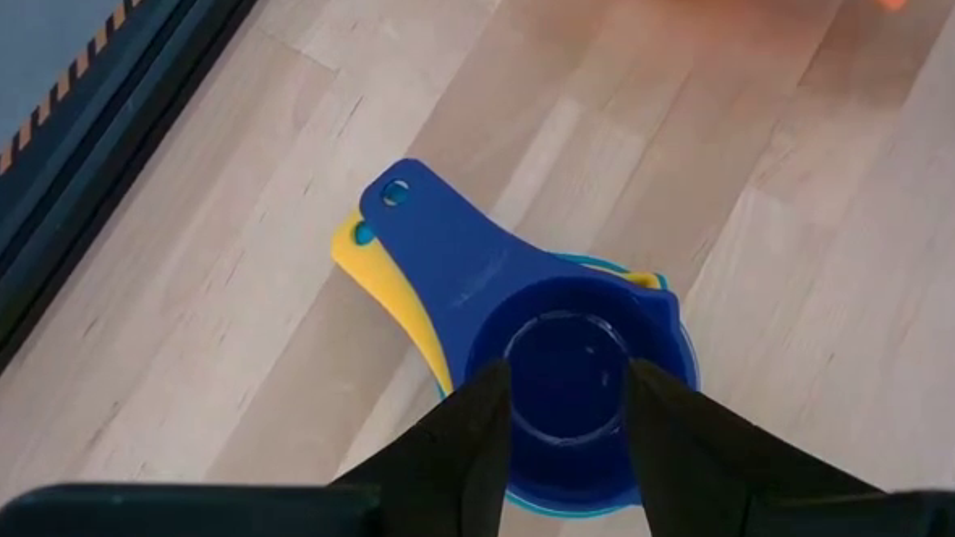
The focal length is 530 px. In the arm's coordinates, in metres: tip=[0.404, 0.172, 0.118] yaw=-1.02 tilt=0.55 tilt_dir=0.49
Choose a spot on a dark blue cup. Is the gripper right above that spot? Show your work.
Dark blue cup: at (528, 340)
Where the gripper would land: (539, 384)
Gap right in the image: about -0.004 m
Gap up in the image: about 0.015 m
Image right, in the arm's axes = (cos(yaw), sin(yaw)) = (cos(-1.02), sin(-1.02)) = (0.523, -0.852)
Image up, in the arm's axes = (-sin(yaw), cos(yaw)) = (0.852, 0.523)
Move = gap right * image right + gap up * image up = -0.004 * (0.523, -0.852) + 0.015 * (0.852, 0.523) = (0.011, 0.011) m
New position = tip + move = (0.404, 0.172) + (0.011, 0.011) = (0.415, 0.183) m
Distance to move = sqrt(0.011^2 + 0.011^2) = 0.016 m
Lined up (within 0.02 m)? 0.016 < 0.02, so yes
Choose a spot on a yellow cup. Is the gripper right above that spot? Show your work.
Yellow cup: at (382, 282)
Where the gripper would land: (539, 384)
Gap right in the image: about -0.055 m
Gap up in the image: about 0.035 m
Image right, in the arm's axes = (cos(yaw), sin(yaw)) = (cos(-1.02), sin(-1.02)) = (0.523, -0.852)
Image up, in the arm's axes = (-sin(yaw), cos(yaw)) = (0.852, 0.523)
Move = gap right * image right + gap up * image up = -0.055 * (0.523, -0.852) + 0.035 * (0.852, 0.523) = (0.001, 0.065) m
New position = tip + move = (0.404, 0.172) + (0.001, 0.065) = (0.405, 0.237) m
Distance to move = sqrt(0.001^2 + 0.065^2) = 0.065 m
Lined up (within 0.02 m)? 0.065 >= 0.02, so no
